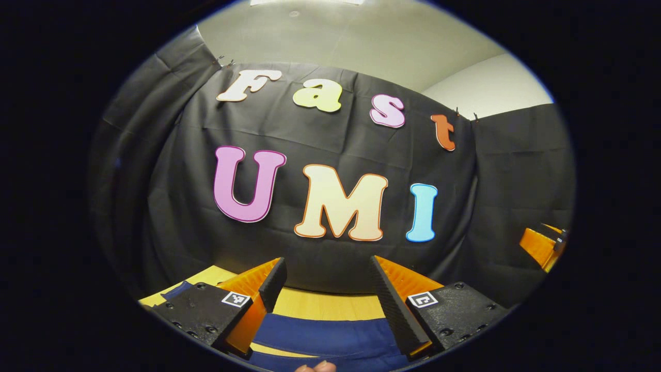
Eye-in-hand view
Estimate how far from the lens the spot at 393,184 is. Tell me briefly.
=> Looks like 0.562 m.
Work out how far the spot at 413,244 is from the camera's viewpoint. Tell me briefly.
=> Depth: 0.550 m.
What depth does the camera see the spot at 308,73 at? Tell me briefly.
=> I'd say 0.610 m.
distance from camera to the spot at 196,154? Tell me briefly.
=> It's about 0.504 m away.
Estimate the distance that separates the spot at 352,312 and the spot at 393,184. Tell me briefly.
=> The distance is about 0.583 m.
